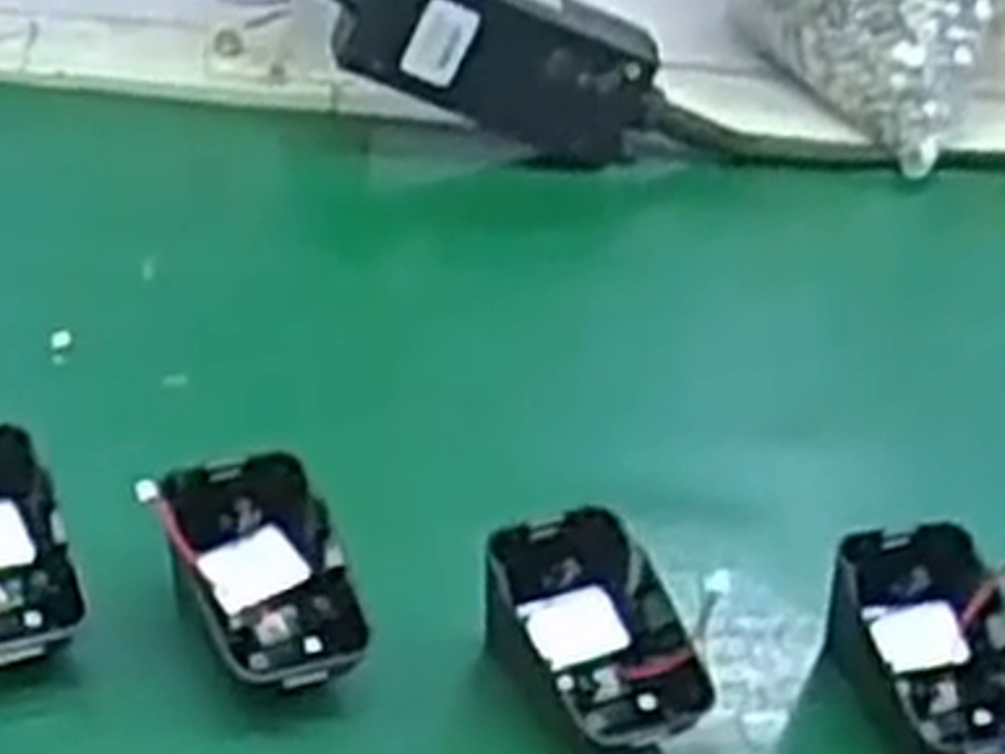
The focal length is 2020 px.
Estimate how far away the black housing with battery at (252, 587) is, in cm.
55.2
